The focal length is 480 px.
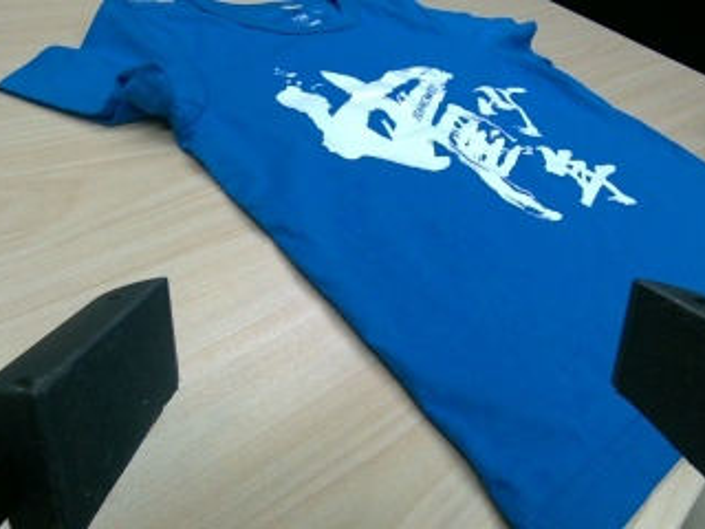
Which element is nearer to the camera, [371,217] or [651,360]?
[651,360]

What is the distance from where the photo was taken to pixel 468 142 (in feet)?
0.994

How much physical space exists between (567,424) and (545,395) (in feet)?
0.040

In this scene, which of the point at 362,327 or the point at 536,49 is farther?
the point at 536,49

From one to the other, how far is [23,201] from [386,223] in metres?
0.160

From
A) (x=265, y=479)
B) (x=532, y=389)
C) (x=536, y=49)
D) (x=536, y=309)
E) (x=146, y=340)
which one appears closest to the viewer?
(x=146, y=340)

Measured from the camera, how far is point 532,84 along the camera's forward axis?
383 millimetres

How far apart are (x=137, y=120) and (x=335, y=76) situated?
0.139 m

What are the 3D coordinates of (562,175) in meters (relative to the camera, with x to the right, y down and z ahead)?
(0.130, -0.055, 0.296)

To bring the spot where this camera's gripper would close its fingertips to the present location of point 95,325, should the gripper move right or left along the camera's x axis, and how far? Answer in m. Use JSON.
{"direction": "left", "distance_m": 0.048}

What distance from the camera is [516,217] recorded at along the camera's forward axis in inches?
10.08

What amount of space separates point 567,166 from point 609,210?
42 millimetres

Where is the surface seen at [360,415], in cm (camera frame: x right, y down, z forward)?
(0.3, 5.2, 16.6)

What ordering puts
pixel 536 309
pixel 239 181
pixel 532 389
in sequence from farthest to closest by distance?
1. pixel 239 181
2. pixel 536 309
3. pixel 532 389

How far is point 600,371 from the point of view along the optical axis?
19.1 cm

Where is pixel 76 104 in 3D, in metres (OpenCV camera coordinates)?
(-0.145, -0.084, 0.250)

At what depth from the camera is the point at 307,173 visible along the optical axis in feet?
0.813

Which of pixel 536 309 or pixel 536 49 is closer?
pixel 536 309

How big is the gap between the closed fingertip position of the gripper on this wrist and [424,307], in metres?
0.087

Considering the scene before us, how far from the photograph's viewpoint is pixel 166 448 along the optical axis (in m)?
0.146

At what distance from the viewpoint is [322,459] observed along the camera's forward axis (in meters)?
0.153

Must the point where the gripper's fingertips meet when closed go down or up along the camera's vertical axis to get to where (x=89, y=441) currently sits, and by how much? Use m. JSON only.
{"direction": "down", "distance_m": 0.017}

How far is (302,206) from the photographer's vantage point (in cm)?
22.8

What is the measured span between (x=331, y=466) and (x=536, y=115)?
11.67 inches

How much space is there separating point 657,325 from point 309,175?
18.8 centimetres

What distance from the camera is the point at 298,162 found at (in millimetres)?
253

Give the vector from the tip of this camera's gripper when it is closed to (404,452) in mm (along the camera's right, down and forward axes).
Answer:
(8, 55, 46)
